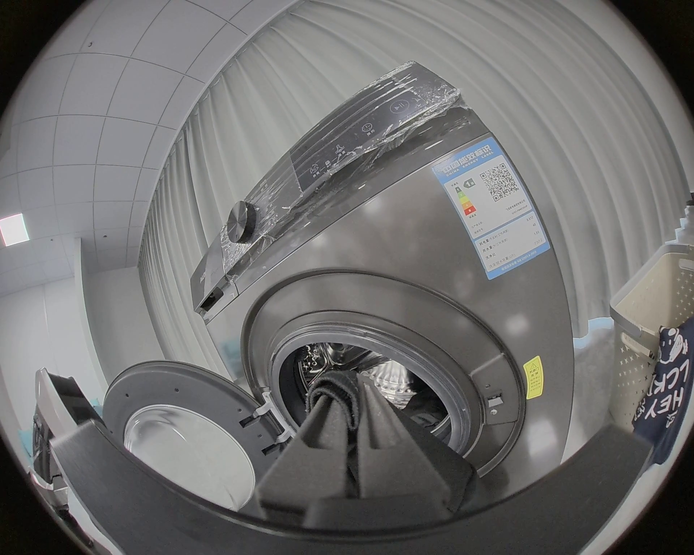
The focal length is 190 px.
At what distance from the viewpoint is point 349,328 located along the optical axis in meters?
0.209

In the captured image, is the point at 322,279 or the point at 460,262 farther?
the point at 322,279

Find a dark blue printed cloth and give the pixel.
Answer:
(668,382)

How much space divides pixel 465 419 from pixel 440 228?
0.218 m

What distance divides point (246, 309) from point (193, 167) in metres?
1.732

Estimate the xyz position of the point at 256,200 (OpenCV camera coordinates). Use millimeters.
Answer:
(-124, -103, 229)

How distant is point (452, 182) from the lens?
0.447 feet

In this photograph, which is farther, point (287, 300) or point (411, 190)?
point (287, 300)

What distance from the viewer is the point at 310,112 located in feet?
2.330

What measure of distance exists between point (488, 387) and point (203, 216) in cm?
161.0

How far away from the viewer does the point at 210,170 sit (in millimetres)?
1026

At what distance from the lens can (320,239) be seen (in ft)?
0.645

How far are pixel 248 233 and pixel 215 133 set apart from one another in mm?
1518

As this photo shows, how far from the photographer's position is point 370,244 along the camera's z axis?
6.95 inches

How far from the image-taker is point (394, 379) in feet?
1.742

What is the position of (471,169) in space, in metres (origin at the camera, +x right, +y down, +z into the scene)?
(0.105, -0.090, 0.127)

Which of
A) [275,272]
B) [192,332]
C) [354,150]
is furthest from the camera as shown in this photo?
[192,332]

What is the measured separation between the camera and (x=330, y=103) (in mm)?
671
